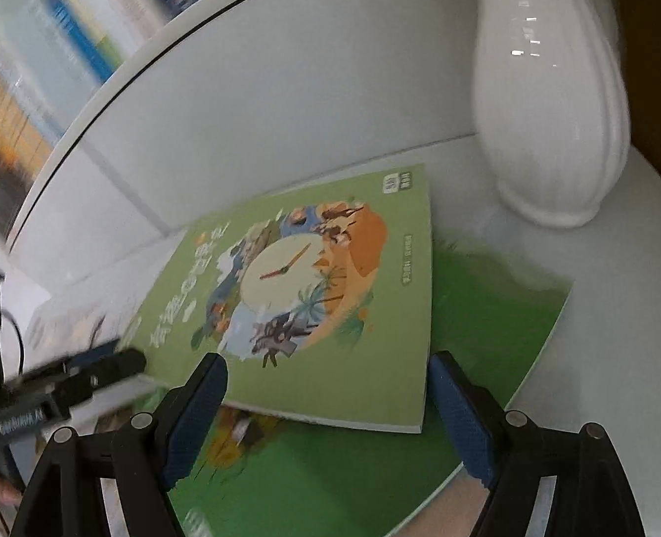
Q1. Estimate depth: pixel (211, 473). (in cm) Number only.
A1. 12.7

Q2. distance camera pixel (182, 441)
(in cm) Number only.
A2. 6.9

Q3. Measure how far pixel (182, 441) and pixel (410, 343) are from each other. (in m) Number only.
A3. 0.096

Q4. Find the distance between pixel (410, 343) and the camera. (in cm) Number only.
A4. 12.4

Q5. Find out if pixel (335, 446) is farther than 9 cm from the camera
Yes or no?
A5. Yes.

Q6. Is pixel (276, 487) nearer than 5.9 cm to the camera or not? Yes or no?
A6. No.

